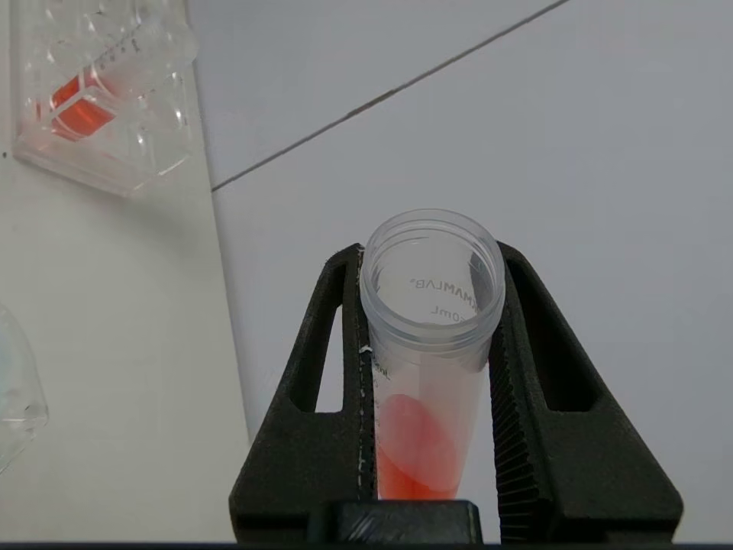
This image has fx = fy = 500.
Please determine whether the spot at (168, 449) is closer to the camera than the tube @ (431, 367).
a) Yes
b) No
b)
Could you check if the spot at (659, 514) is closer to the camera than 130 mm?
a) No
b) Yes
b)
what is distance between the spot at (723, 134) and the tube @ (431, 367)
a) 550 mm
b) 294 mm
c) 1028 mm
b)
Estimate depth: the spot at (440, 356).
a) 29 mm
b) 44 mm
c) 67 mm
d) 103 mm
d)
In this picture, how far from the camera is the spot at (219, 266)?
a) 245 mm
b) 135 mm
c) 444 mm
c)
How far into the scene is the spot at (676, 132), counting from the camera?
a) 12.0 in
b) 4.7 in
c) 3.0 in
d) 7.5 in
a)
